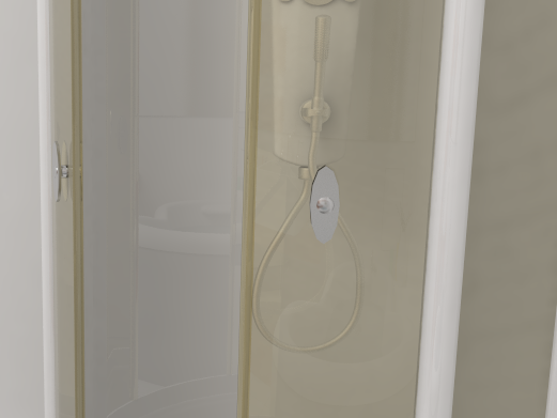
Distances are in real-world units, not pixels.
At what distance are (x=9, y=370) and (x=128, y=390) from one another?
305mm

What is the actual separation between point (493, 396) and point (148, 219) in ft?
3.46

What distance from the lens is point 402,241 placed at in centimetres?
137

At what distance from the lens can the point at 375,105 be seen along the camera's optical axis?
1342 millimetres

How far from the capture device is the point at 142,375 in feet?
7.48

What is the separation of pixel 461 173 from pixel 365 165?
13 centimetres

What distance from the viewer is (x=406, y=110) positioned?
4.40 ft

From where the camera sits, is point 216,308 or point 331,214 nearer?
point 331,214

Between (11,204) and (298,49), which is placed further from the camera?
(11,204)

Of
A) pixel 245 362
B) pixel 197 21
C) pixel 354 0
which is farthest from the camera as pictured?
pixel 197 21

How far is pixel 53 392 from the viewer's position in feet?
6.29

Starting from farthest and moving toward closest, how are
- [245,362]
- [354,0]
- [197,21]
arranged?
[197,21]
[245,362]
[354,0]

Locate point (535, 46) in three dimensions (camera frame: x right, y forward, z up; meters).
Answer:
(0.34, 1.35, 0.22)

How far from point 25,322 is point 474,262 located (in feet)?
4.20

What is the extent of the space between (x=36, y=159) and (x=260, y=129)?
1.00m

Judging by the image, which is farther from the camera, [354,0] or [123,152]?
[123,152]

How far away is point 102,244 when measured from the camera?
7.31ft

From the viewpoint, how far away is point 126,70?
2177mm

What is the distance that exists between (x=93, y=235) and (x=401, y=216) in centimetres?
106

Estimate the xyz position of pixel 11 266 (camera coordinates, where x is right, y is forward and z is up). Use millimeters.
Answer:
(-647, 2249, -138)

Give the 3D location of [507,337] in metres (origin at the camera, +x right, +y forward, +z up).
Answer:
(0.33, 1.40, -0.19)

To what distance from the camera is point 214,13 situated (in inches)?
85.4

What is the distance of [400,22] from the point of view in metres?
1.33
